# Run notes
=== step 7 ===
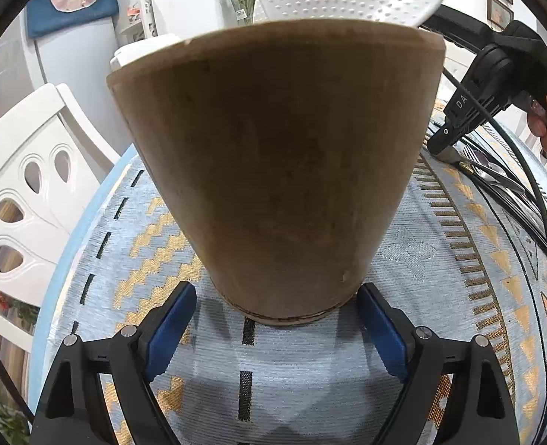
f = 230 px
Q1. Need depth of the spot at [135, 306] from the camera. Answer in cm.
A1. ~11.8 centimetres.

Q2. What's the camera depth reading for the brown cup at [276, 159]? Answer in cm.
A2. ~3.9 centimetres.

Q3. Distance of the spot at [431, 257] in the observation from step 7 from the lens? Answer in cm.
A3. ~12.8 centimetres.

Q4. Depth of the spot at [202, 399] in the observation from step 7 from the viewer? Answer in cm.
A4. ~8.5 centimetres.

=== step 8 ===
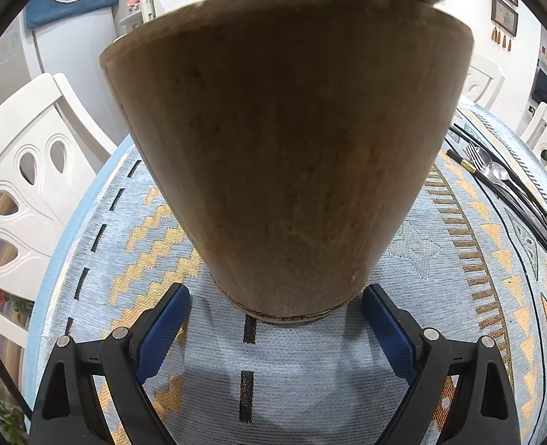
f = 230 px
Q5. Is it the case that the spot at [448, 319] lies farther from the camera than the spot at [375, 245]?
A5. Yes.

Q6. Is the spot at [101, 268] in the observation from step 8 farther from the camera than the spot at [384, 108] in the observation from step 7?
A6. Yes.

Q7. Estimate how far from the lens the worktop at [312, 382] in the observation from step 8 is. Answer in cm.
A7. ~8.7 centimetres.

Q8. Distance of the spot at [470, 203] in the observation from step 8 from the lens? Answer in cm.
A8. ~15.3 centimetres.

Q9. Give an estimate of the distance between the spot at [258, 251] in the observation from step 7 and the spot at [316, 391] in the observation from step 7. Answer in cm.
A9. ~8.2 centimetres.

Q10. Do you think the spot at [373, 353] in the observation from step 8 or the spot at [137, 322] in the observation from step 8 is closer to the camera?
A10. The spot at [137, 322] in the observation from step 8.

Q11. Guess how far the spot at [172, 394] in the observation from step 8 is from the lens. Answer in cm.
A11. ~8.2 centimetres.

